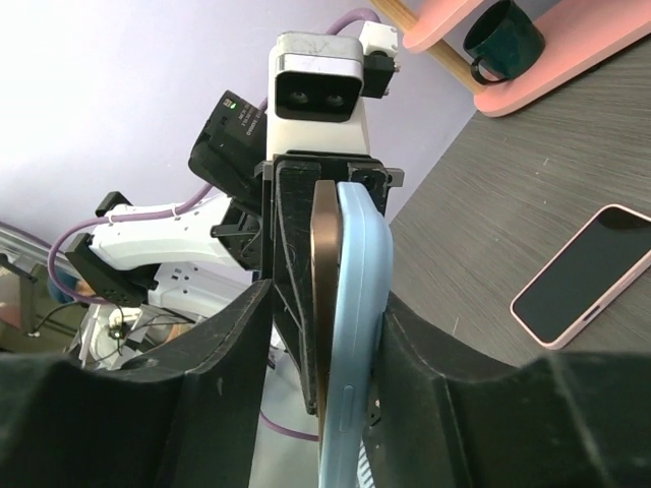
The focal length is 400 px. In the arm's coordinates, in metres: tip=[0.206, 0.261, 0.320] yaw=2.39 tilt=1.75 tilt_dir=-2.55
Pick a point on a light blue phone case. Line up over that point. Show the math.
Light blue phone case: at (367, 246)
Where the gripper would land: right of the image
Gap right in the image: about 0.039 m, after correcting for the viewing angle (in raw pixels, the point is left of the landing spot)
Gap up in the image: about -0.025 m
Image right, in the arm's axes = (cos(yaw), sin(yaw)) = (cos(2.39), sin(2.39)) = (-0.731, 0.683)
Image up, in the arm's axes = (-sin(yaw), cos(yaw)) = (-0.683, -0.731)
Move = gap right * image right + gap up * image up = 0.039 * (-0.731, 0.683) + (-0.025) * (-0.683, -0.731) = (-0.011, 0.045) m
Target = tip + move = (0.206, 0.261) + (-0.011, 0.045) = (0.195, 0.306) m
Length of the move = sqrt((-0.011)^2 + 0.045^2) = 0.046 m
Lined up before the move (within 0.02 m)? 0.046 >= 0.02, so no
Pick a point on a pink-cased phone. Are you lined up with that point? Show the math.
Pink-cased phone: at (556, 343)
Where the gripper would land: right of the image
Gap right in the image: about -0.011 m
Gap up in the image: about 0.143 m
Image right, in the arm's axes = (cos(yaw), sin(yaw)) = (cos(2.39), sin(2.39)) = (-0.731, 0.683)
Image up, in the arm's axes = (-sin(yaw), cos(yaw)) = (-0.683, -0.731)
Move = gap right * image right + gap up * image up = -0.011 * (-0.731, 0.683) + 0.143 * (-0.683, -0.731) = (-0.090, -0.112) m
Target = tip + move = (0.206, 0.261) + (-0.090, -0.112) = (0.116, 0.149) m
Length of the move = sqrt((-0.090)^2 + (-0.112)^2) = 0.144 m
Lined up (within 0.02 m)? 0.144 >= 0.02, so no
